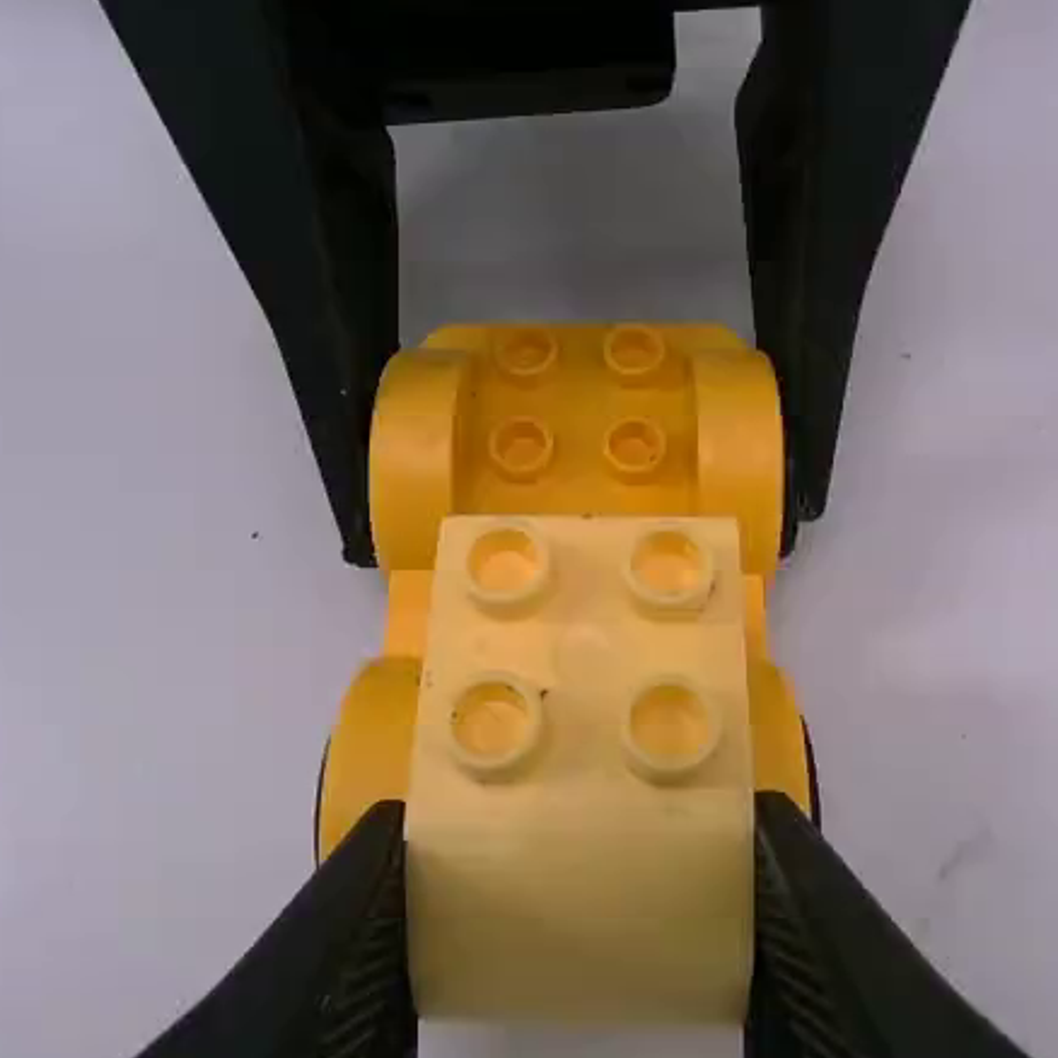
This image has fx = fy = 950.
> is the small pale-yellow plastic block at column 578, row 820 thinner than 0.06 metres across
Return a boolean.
true
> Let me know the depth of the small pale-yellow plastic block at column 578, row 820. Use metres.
0.086 metres
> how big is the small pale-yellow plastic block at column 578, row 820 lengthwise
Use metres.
0.048 metres
